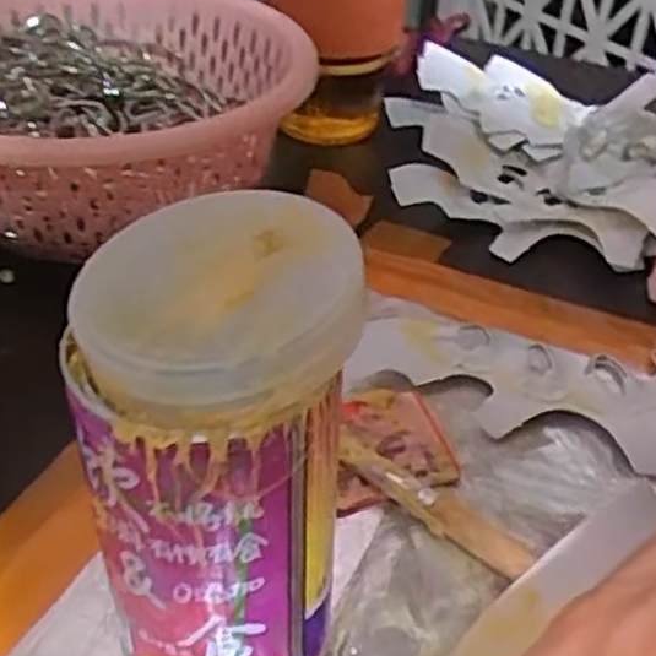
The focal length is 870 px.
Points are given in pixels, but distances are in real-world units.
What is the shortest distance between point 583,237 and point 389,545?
24.0cm

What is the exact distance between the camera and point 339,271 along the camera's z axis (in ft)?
0.649

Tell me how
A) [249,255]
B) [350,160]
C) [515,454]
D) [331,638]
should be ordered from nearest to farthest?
[249,255] < [331,638] < [515,454] < [350,160]

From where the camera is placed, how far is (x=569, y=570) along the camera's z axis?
11.31 inches

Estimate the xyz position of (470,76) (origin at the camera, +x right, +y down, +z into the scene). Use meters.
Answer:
(0.089, -0.157, 0.564)

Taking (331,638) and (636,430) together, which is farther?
(636,430)

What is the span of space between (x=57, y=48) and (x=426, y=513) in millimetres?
369

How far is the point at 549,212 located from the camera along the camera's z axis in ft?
1.603

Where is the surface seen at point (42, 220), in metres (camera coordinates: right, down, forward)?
(-0.137, -0.052, 0.412)

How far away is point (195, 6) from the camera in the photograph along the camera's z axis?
0.544m

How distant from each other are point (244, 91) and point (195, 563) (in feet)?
1.229

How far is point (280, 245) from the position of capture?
0.683 ft

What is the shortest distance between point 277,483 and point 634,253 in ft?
1.068

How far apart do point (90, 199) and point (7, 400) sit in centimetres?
10.1

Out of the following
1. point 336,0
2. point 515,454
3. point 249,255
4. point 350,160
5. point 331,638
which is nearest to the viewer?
point 249,255

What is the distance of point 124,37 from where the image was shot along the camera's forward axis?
0.543 metres

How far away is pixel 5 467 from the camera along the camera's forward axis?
0.346 metres

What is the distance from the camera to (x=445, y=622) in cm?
28.6

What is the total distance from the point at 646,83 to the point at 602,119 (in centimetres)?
3.1

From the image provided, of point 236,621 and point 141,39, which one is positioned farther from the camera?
point 141,39

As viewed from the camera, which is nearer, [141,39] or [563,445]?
[563,445]

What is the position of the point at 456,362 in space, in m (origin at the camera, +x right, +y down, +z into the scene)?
(0.055, 0.015, 0.381)

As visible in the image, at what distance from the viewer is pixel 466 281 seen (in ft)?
1.512
